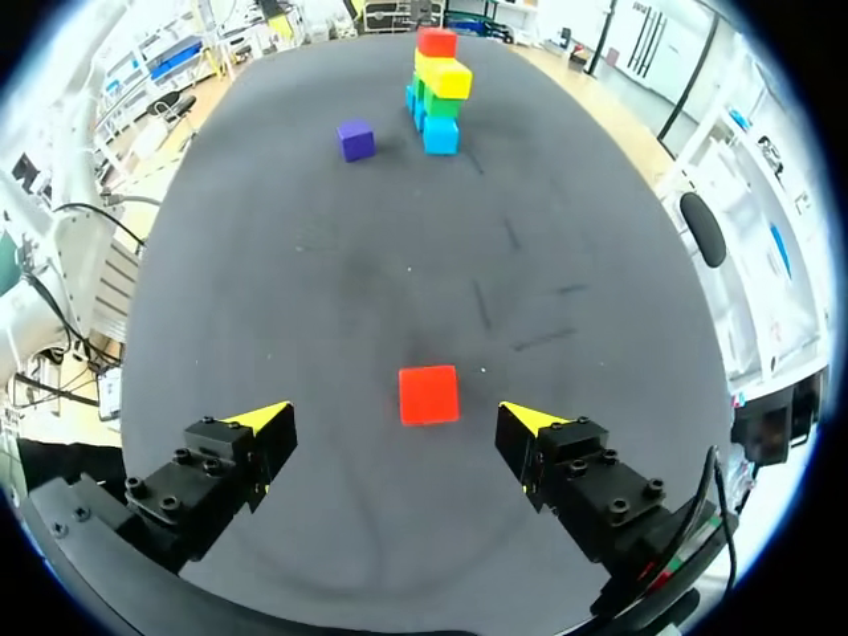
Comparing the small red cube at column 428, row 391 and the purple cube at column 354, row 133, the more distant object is the purple cube.
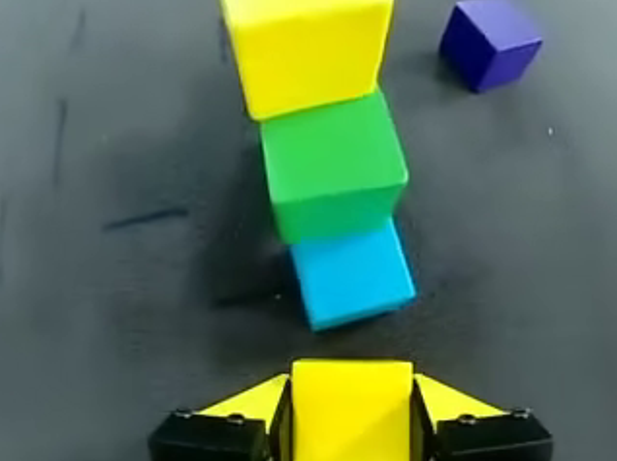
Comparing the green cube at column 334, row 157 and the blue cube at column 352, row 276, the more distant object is the blue cube.
